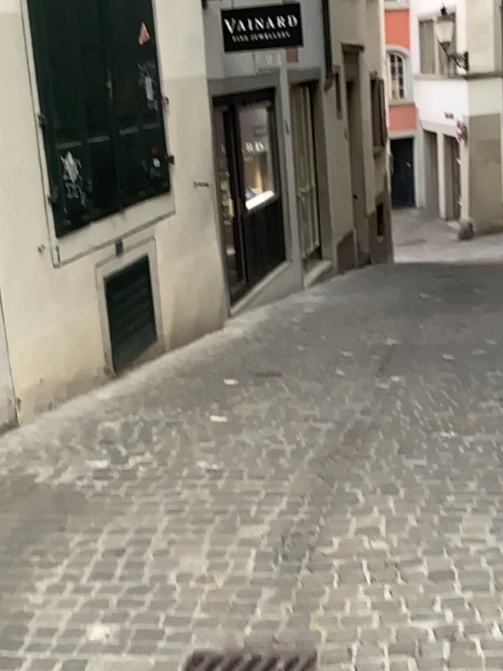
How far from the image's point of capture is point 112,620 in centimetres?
352

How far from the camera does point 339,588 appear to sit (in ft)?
11.8

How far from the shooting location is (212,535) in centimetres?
416

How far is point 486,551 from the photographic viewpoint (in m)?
3.77

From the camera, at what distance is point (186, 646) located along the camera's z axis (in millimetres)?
3320
